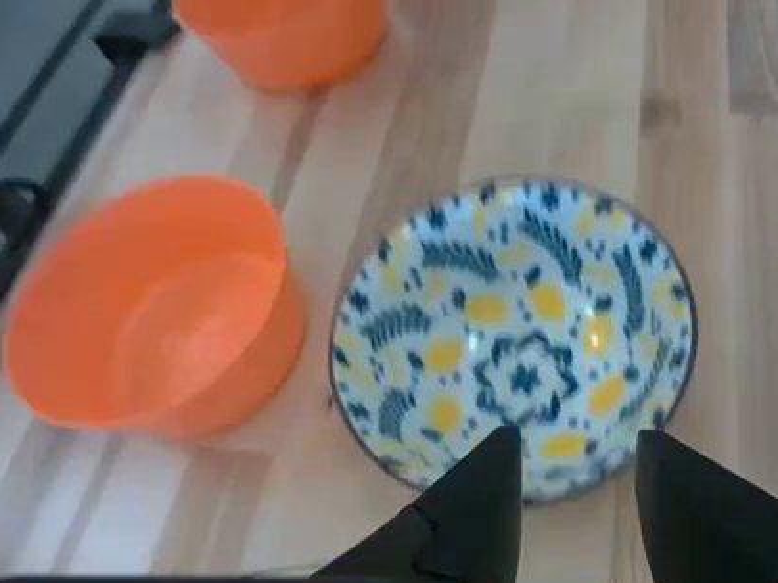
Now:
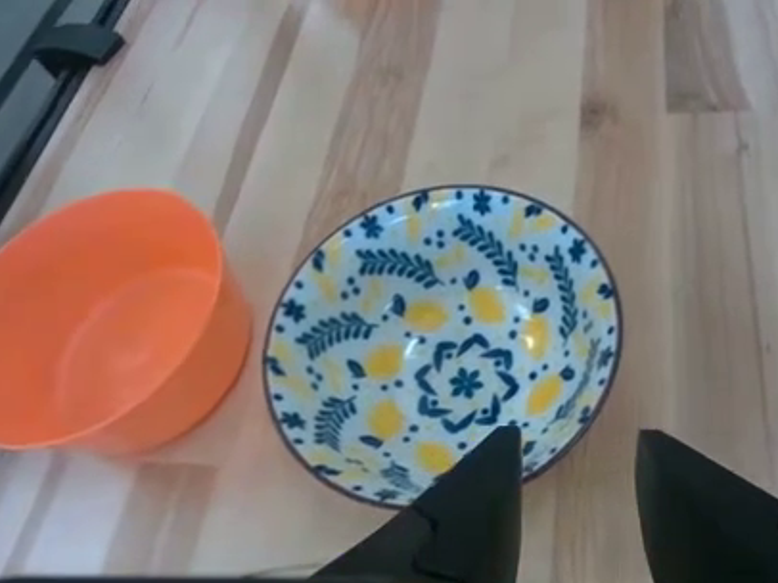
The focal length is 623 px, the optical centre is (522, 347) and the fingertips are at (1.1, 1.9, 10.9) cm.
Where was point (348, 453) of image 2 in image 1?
[410, 446]
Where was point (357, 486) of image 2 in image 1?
[422, 478]
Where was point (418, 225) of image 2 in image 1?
[483, 219]
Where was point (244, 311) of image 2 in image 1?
[299, 301]
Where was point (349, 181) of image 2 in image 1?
[405, 175]
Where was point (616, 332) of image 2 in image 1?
[690, 334]
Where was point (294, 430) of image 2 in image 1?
[359, 420]
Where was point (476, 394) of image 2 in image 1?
[535, 391]
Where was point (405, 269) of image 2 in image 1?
[467, 263]
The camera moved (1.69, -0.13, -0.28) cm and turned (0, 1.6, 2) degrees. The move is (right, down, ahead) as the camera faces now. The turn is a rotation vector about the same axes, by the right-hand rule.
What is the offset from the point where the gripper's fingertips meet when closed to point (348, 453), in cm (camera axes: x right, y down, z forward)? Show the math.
Match in image 1: (410, 446)
Lens distortion: small
Without the rotation = (410, 446) rotated by (0, -1.6, -2) degrees = (396, 451)
Disparity in x = 396 - 348 = 48 px
Pixels from centre = 396 - 522 = -126 px
Depth = (focal length * move right - pixels from centre * move ahead) / disparity = (623 * 1.69 - (-126) * (-0.28)) / 48 = (1052.87 - 35.28) / 48 = 1017.59 / 48 = 21.2 cm
Right of the camera = (x - centre x) * depth / focal length = (348 - 522) * 21.2 / 623 = -5.9 cm
Down from the camera = (y - centre y) * depth / focal length = (453 - 347) * 21.2 / 623 = 3.6 cm
Offset = (right, down, depth) - fingertips = (-5.9, 3.6, 21.2) - (1.1, 1.9, 10.9) = (-7.0, 1.7, 10.3) cm
Is that point where the fingertips would close? no
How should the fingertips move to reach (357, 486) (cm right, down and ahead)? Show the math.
Match in image 1: (422, 478)
Lens distortion: small
Without the rotation = (422, 478) rotated by (0, -1.6, -2) degrees = (409, 482)
Disparity in x = 409 - 357 = 52 px
Pixels from centre = 409 - 522 = -113 px
Depth = (focal length * move right - pixels from centre * move ahead) / disparity = (623 * 1.69 - (-113) * (-0.28)) / 52 = (1052.87 - 31.64) / 52 = 1021.23 / 52 = 19.6 cm
Right of the camera = (x - centre x) * depth / focal length = (357 - 522) * 19.6 / 623 = -5.2 cm
Down from the camera = (y - centre y) * depth / focal length = (486 - 347) * 19.6 / 623 = 4.4 cm
Offset = (right, down, depth) - fingertips = (-5.2, 4.4, 19.6) - (1.1, 1.9, 10.9) = (-6.3, 2.5, 8.7) cm
Is that point where the fingertips would close? no
